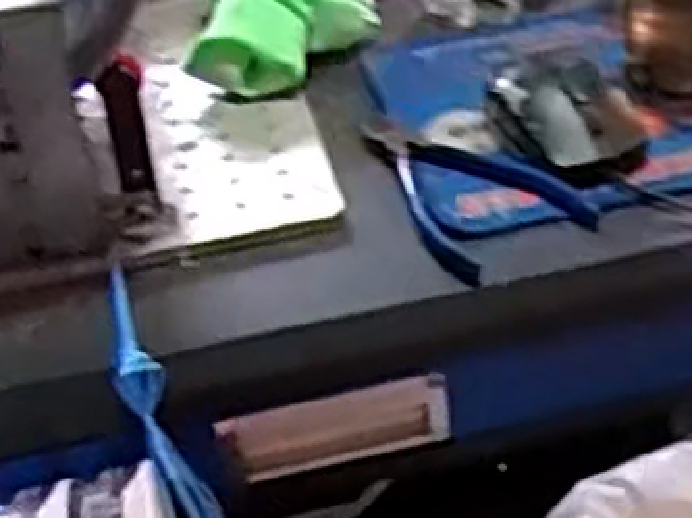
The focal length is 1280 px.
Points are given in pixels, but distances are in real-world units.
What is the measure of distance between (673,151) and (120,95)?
0.896ft

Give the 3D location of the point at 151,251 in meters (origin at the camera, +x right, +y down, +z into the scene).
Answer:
(-0.092, -0.003, 0.623)

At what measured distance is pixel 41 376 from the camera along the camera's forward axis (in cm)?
57.6

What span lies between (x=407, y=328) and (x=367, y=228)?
0.07 meters

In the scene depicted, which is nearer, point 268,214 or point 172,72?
point 268,214

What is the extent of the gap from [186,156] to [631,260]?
242mm

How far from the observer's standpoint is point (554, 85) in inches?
25.83

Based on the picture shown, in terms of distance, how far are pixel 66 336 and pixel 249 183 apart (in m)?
0.13

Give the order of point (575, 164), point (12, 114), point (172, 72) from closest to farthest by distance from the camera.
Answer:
1. point (12, 114)
2. point (575, 164)
3. point (172, 72)

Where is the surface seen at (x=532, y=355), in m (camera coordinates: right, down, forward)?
(0.090, 0.046, 0.608)

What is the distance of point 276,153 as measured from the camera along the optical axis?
0.68 meters

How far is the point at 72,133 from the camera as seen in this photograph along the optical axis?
59.1 cm

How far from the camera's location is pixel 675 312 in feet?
1.97

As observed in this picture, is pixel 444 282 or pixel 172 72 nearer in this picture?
pixel 444 282

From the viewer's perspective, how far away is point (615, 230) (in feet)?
1.99

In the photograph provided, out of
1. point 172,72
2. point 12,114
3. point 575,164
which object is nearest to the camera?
point 12,114

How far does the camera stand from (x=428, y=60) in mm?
757

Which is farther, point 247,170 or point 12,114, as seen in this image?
point 247,170

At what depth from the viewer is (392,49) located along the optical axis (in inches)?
30.20

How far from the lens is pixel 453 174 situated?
646mm

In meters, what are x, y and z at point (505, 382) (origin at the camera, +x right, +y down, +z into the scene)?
(0.077, 0.059, 0.609)

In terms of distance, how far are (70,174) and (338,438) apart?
0.567 feet

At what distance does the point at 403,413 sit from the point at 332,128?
170 millimetres
